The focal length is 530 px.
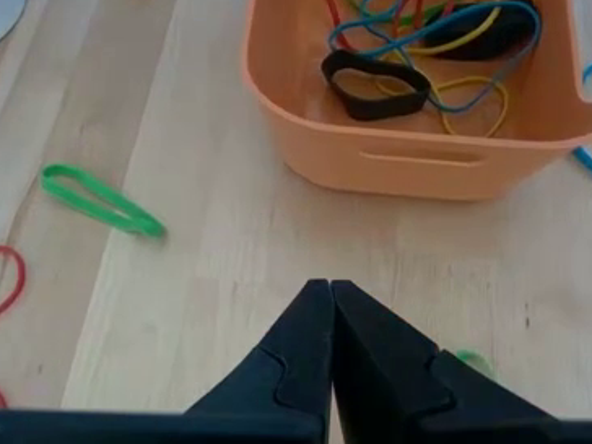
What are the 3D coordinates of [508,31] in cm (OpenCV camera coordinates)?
(10.6, -9.6, 26.8)

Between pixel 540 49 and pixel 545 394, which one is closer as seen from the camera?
pixel 545 394

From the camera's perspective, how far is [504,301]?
24.6 cm

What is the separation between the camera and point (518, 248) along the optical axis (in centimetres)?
25.5

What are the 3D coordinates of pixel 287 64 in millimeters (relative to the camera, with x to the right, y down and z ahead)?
(-5, -83, 275)

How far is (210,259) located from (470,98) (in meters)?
0.159

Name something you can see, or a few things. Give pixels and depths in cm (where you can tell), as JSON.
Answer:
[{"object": "bin", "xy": [391, 166], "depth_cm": 21.6}, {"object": "green band", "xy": [100, 199]}]

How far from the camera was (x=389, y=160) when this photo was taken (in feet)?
0.690

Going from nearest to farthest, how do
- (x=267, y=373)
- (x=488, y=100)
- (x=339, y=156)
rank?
(x=267, y=373) → (x=339, y=156) → (x=488, y=100)

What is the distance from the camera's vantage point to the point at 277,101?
0.840ft

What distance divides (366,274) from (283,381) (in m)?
0.189

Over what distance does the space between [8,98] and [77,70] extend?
4.1 centimetres

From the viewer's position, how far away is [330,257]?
25.3 cm

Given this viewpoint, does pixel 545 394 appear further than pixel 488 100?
No

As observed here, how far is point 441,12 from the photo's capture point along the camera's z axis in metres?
0.286

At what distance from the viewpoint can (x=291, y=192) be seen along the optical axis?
0.870ft

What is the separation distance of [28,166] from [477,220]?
23.2 cm

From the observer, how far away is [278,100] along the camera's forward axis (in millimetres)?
260
